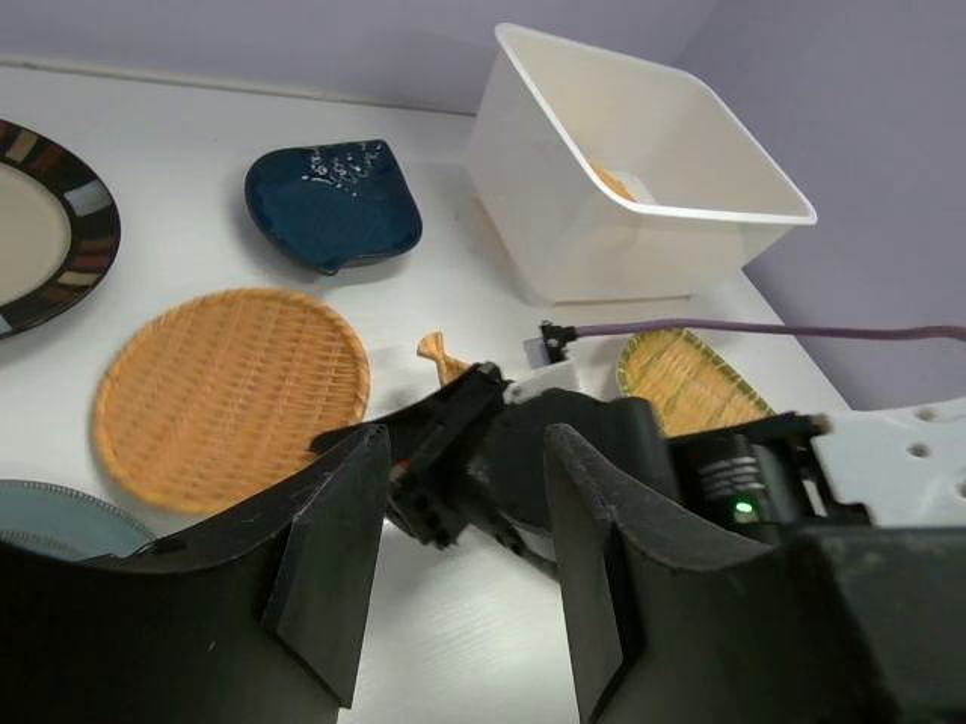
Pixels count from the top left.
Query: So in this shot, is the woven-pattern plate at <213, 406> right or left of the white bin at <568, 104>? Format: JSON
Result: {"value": "left"}
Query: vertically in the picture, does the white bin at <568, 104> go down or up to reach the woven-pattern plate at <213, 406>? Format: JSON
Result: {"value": "down"}
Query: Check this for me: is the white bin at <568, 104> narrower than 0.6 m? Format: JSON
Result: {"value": true}
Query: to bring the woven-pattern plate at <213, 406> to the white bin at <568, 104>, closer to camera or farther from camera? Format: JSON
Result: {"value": "farther"}
